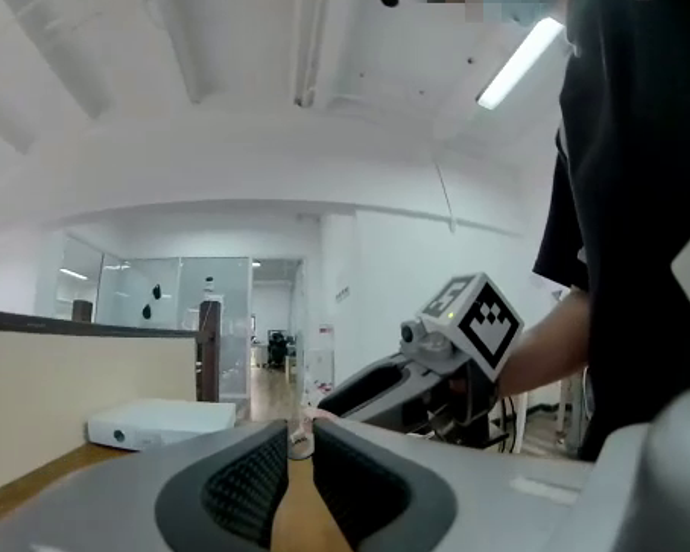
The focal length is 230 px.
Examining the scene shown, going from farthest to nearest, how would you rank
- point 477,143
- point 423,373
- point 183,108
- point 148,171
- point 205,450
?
point 477,143 → point 183,108 → point 148,171 → point 423,373 → point 205,450

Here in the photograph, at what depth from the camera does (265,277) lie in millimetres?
3880

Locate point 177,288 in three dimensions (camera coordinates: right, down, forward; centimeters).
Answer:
(-269.2, 13.3, 309.1)

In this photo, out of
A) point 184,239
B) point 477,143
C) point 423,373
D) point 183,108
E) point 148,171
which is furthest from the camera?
point 184,239

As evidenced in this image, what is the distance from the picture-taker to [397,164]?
7.887ft

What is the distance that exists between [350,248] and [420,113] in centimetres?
177.1

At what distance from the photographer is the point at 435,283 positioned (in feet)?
7.124

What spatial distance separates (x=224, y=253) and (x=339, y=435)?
12.712ft

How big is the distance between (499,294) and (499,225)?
308.1 cm

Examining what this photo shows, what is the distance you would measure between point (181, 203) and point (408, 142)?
2.500 metres

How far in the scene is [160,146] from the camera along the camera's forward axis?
5.702ft

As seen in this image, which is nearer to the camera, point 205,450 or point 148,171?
point 205,450

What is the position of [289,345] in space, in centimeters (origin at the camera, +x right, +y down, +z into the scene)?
(-94.1, 120.5, 373.2)

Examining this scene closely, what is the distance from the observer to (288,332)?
382.6 cm

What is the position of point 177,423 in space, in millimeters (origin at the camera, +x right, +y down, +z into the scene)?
(-353, 314, 345)

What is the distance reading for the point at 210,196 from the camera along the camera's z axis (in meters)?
1.745

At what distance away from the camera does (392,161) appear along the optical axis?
2399 millimetres

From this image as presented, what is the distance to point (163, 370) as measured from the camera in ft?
2.098

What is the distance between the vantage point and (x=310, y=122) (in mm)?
2274

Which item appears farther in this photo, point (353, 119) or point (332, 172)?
point (353, 119)

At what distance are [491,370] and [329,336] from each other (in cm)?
280.1

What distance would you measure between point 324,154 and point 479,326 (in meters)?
2.384

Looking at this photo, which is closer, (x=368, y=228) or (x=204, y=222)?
(x=368, y=228)
